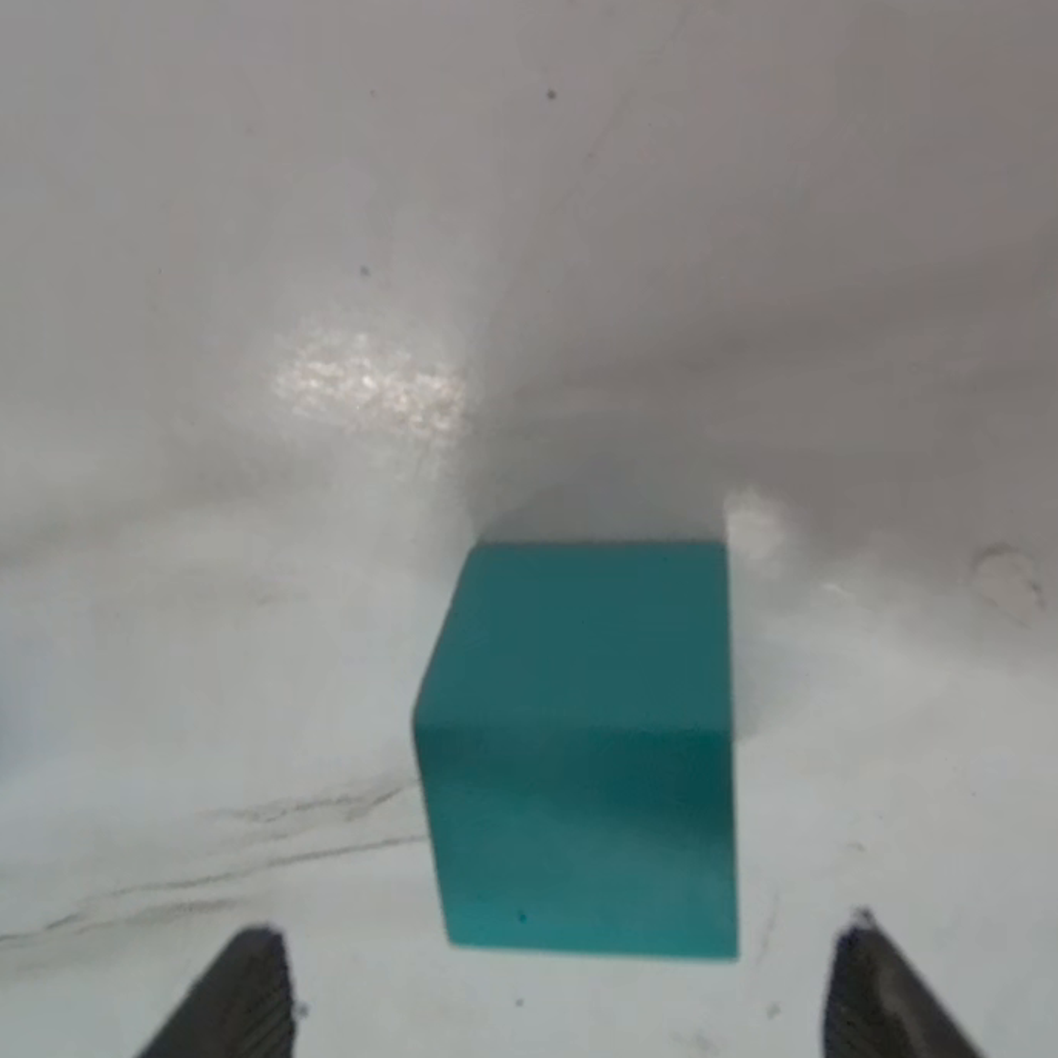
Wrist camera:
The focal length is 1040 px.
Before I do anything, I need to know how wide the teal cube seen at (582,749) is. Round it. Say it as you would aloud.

three centimetres

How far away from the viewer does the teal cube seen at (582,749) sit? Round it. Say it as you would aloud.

ten centimetres

